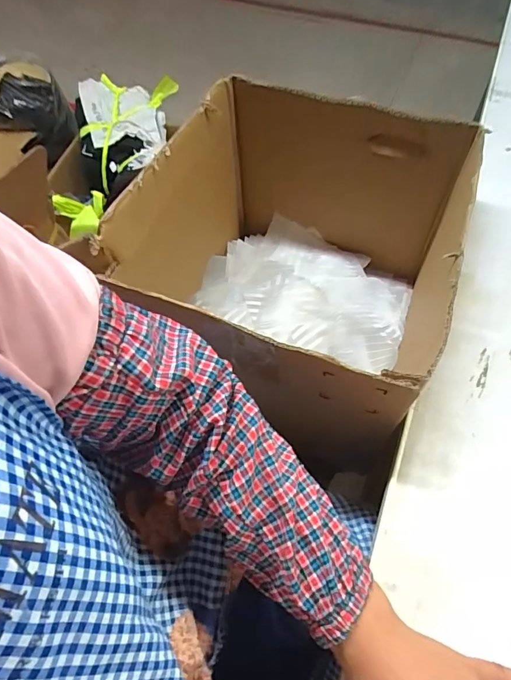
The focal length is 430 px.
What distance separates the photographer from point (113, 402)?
25.3 centimetres

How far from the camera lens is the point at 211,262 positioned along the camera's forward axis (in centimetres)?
74.4

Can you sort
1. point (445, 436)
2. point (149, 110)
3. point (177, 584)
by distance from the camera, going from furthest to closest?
point (149, 110) > point (445, 436) > point (177, 584)

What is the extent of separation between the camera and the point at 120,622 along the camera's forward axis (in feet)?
0.698

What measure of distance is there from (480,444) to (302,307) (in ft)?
1.182

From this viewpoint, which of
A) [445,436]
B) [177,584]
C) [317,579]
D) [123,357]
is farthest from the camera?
[445,436]

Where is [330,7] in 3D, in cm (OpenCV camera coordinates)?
(37.5, -163.0, 221.7)

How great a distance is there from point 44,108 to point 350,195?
4.600 feet

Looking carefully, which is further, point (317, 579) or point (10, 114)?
point (10, 114)

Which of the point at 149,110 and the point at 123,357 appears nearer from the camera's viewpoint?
the point at 123,357

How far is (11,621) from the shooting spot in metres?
0.166

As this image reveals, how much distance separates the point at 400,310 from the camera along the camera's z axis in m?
0.706

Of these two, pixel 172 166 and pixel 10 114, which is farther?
pixel 10 114

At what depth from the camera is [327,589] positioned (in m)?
0.274

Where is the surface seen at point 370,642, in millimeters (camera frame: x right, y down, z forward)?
(78, 205, 269)

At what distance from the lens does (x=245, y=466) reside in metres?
0.284

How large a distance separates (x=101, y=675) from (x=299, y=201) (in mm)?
709

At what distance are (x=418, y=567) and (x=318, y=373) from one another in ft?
0.616

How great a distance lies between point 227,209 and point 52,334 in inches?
23.00

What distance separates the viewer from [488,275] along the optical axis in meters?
0.517

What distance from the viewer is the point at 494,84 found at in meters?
0.761

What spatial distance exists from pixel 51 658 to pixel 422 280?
687 millimetres

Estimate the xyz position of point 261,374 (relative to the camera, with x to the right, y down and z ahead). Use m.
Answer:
(0.006, 0.036, 0.431)
